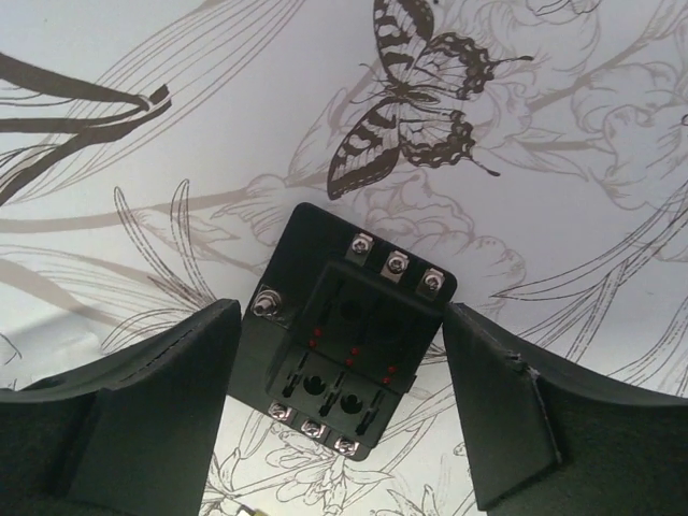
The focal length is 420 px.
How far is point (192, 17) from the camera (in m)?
0.171
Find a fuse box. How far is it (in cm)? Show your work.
Location: (349, 332)
Opposite edges: (289, 424), (381, 240)
Size in the image = sqrt((381 - 289)**2 + (424 - 240)**2) = 206 px
Actual size ~ 8.2 cm
Depth = focal length * actual size / size in the image = 420 * 8.2 / 206 = 16.7 cm
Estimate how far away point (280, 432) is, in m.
0.177
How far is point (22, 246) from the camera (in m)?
0.183
